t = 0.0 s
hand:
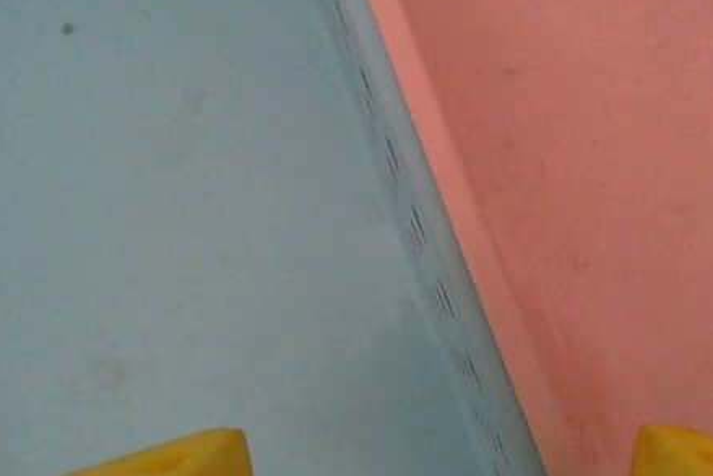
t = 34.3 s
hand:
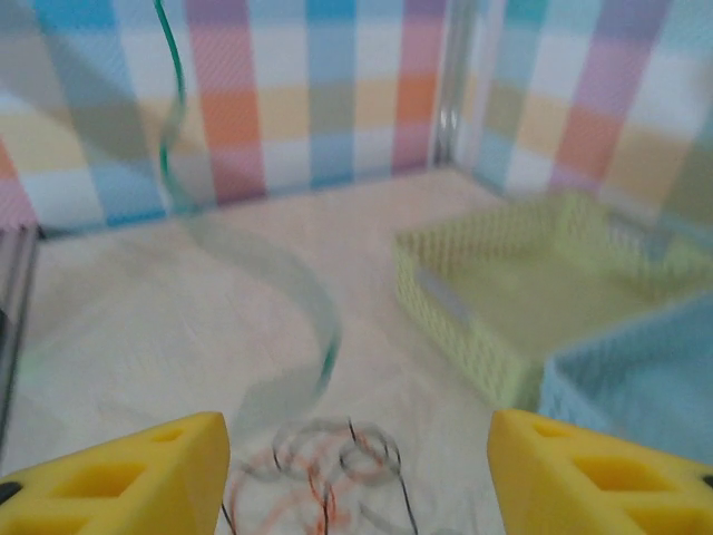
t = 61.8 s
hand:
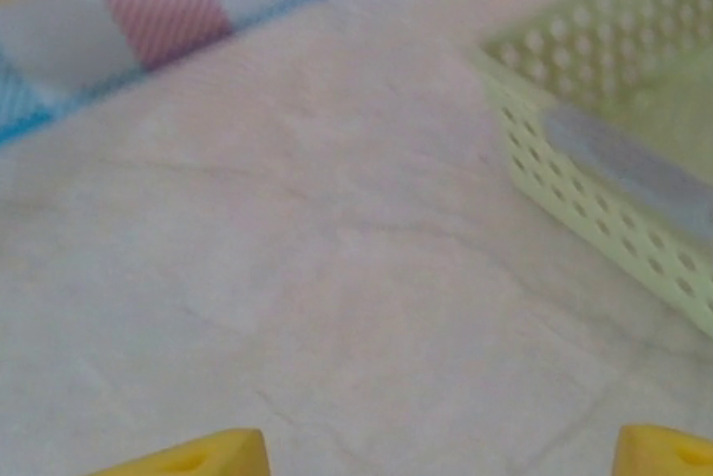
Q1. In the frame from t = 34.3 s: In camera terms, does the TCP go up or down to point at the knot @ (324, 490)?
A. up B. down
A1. B.

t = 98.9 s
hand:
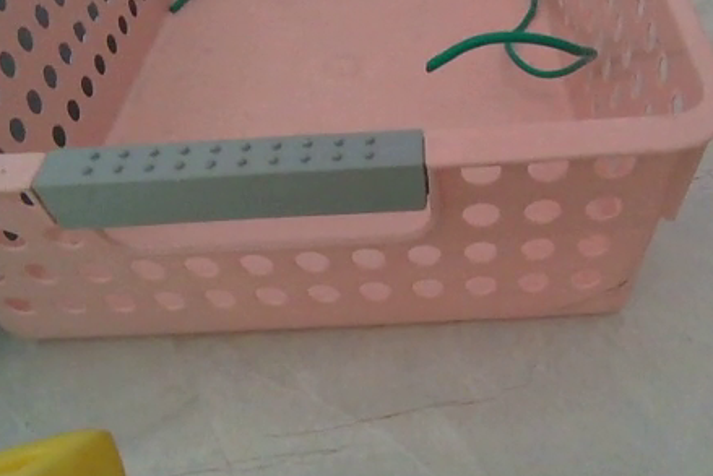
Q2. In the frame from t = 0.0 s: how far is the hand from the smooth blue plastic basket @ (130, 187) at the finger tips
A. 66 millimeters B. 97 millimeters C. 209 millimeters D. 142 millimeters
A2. D.

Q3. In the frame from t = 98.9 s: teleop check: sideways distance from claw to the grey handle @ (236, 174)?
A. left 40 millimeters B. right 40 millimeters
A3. A.

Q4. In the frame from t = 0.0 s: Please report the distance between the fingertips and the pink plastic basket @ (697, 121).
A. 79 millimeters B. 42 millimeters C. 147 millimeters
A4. C.

